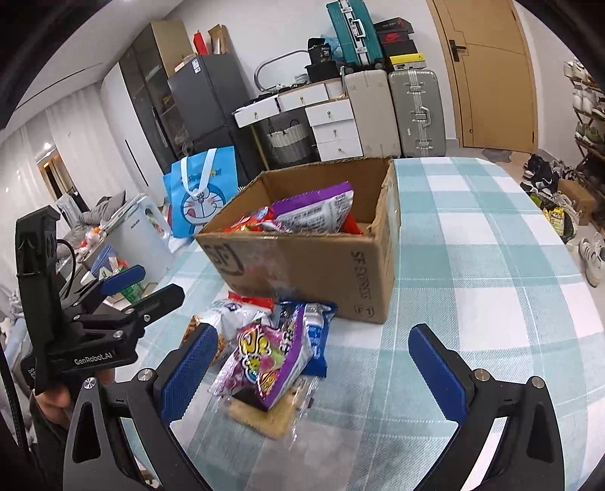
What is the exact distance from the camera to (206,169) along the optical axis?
620 millimetres

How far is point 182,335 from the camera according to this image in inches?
11.82

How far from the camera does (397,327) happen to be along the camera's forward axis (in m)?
0.214

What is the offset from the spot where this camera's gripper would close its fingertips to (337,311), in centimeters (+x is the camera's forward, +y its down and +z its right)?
(10.2, 1.4, 2.3)

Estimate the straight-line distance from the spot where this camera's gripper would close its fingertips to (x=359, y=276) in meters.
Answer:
0.069

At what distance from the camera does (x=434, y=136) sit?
143.1 cm

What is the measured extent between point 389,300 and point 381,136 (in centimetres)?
183.3

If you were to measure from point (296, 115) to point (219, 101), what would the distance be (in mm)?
786

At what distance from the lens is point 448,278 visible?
9.27 inches

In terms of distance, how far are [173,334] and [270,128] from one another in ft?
7.480

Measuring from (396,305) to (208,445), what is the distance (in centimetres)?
24.8

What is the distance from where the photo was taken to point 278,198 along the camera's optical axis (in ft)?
1.197

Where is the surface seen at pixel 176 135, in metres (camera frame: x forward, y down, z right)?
(2.151, -1.535, -1.673)

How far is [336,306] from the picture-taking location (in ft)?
0.740

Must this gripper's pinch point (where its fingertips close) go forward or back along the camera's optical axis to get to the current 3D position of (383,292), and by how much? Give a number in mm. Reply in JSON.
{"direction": "forward", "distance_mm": 58}

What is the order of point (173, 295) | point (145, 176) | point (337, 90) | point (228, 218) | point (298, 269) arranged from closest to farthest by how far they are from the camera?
1. point (173, 295)
2. point (298, 269)
3. point (228, 218)
4. point (337, 90)
5. point (145, 176)

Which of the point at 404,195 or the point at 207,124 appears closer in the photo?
the point at 404,195

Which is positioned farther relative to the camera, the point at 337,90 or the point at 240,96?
the point at 240,96

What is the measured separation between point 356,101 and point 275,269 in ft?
6.005

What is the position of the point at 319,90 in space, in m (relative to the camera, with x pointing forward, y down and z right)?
(1.516, -1.399, 0.048)

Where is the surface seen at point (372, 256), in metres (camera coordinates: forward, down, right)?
(0.163, -0.004, 0.042)

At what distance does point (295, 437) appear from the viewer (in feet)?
0.516

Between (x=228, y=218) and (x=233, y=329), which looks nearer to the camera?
(x=233, y=329)

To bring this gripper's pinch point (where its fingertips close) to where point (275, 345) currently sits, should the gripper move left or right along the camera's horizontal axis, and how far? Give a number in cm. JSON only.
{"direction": "left", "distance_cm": 3.0}

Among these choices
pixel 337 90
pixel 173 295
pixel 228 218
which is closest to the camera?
pixel 173 295

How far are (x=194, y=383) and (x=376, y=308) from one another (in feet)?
0.545

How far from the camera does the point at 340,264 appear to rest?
7.18 inches
